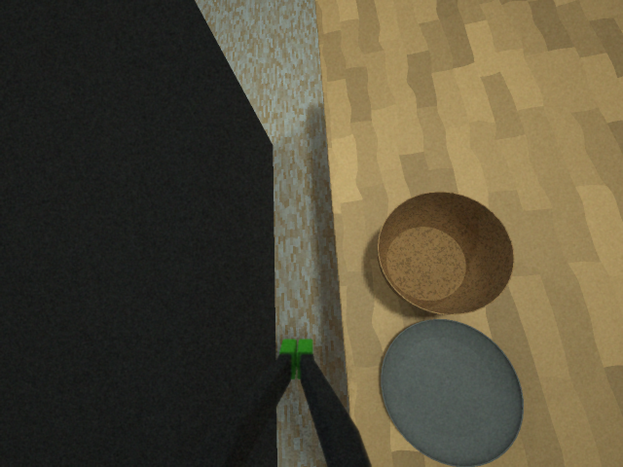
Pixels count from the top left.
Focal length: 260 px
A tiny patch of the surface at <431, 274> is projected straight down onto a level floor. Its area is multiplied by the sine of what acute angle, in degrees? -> 90°
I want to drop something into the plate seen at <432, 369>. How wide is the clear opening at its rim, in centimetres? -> 19 cm
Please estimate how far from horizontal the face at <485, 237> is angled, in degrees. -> 81°
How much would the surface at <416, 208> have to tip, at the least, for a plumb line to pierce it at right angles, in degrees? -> 81°
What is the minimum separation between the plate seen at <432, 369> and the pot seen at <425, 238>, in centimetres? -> 2 cm
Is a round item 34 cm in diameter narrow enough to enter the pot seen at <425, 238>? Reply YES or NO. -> NO
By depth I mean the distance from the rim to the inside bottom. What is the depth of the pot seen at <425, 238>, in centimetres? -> 10 cm
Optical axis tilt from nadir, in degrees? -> 19°
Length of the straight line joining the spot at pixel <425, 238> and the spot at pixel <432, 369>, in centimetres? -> 21 cm
